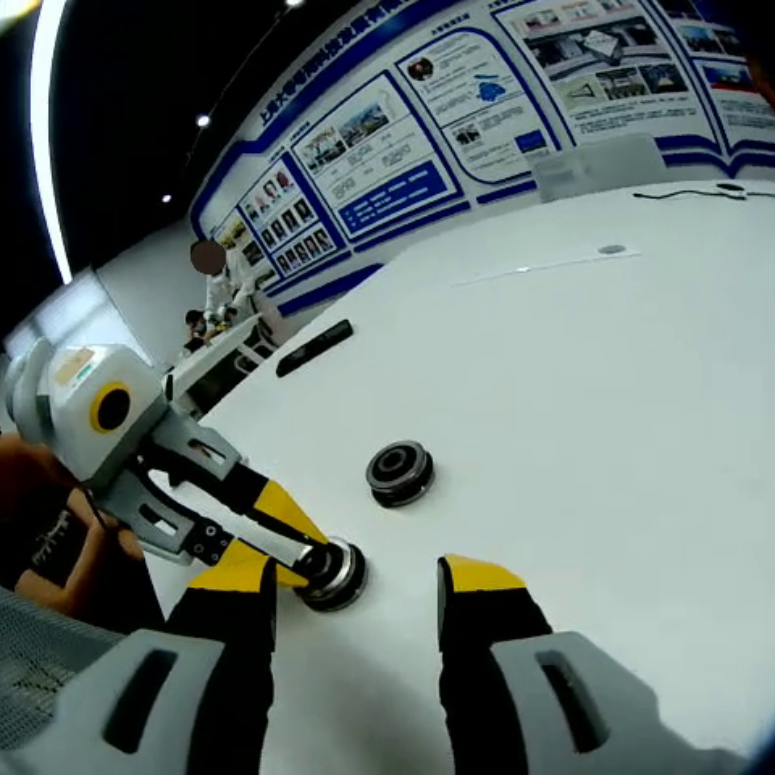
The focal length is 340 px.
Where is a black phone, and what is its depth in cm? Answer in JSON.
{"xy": [330, 338], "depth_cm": 56.8}
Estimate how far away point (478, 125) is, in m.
1.41
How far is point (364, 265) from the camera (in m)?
2.73
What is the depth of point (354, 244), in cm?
262.6
